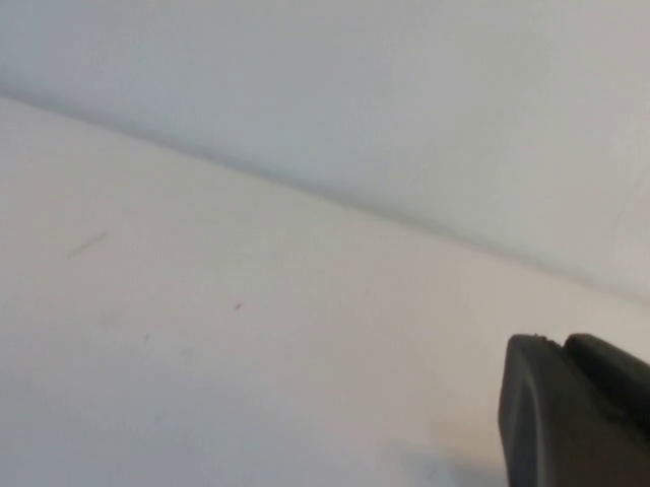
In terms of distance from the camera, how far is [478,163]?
606mm

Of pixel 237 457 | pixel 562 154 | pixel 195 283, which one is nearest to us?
pixel 237 457

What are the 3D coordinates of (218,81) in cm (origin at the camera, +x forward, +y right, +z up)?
(61.3, -10.2, 17.4)

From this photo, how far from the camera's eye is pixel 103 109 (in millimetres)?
645

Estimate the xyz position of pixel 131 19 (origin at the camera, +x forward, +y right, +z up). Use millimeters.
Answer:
(598, -182, 229)

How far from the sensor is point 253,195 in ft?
1.961

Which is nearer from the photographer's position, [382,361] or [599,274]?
[382,361]

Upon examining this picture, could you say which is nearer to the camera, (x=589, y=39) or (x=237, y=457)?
(x=237, y=457)

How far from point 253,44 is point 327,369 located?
0.350m

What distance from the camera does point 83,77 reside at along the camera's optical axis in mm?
633

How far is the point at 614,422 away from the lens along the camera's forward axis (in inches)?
3.22

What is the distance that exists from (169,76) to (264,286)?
0.287 metres

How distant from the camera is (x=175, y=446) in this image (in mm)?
299

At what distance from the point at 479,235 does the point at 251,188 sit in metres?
0.239

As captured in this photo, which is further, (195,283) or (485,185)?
(485,185)

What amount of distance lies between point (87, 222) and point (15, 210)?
0.048 m

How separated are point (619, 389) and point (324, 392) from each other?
0.286m

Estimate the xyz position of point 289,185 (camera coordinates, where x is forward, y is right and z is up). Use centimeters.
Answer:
(65.2, -3.3, 7.7)

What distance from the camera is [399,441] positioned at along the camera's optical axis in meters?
0.354

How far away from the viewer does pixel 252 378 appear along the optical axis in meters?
0.355

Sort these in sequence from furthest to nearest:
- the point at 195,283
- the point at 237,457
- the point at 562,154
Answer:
the point at 562,154 → the point at 195,283 → the point at 237,457

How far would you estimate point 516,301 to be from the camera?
55.7 centimetres

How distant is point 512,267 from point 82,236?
40.7cm
